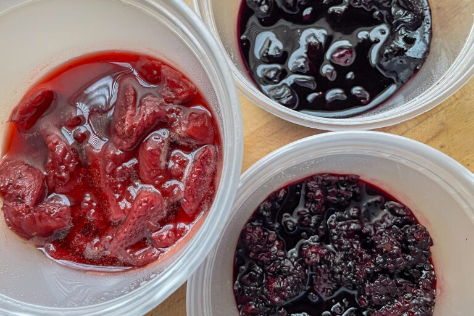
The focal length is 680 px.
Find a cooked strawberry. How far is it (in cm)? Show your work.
Position in the image: (135, 116)
Endpoints: (121, 149), (146, 95)
Span in the image = √((146 − 121)² + (149 − 95)²) = 60 px
Real span ≈ 2.6 cm
Distance from the camera = focal length × real span / span in the image = 680 × 2.6 / 60 = 29.5 cm
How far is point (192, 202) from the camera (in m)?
0.294
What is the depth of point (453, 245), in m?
0.348
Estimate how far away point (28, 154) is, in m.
0.311
